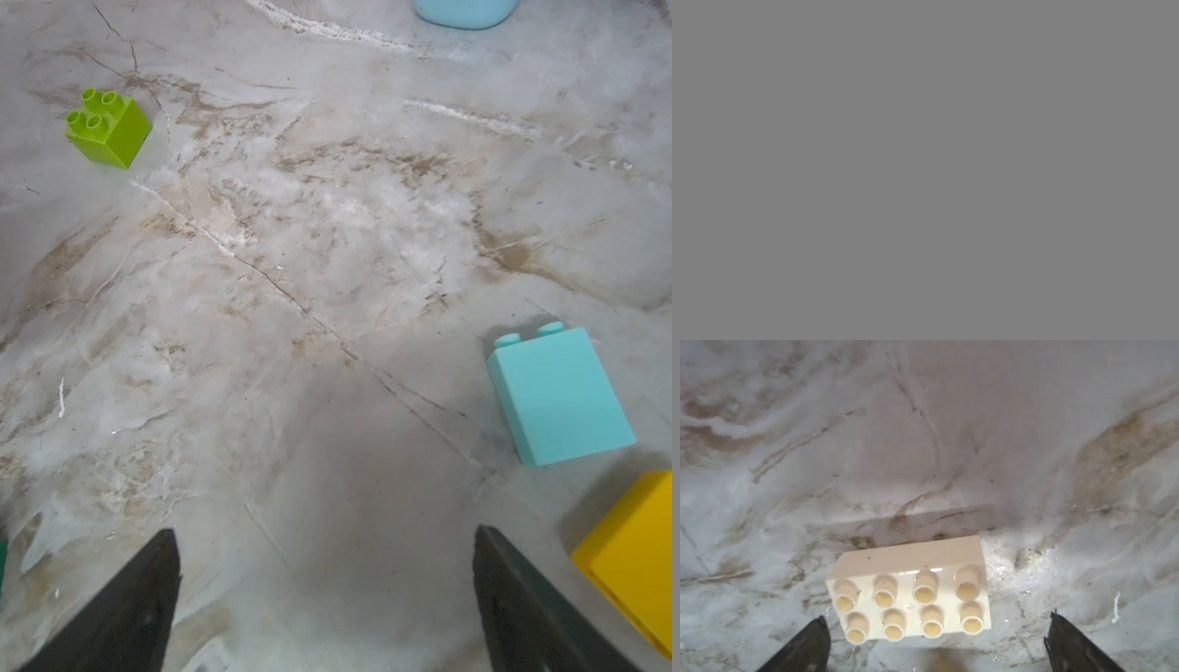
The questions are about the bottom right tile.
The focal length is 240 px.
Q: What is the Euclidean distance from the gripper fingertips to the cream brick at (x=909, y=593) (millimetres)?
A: 18mm.
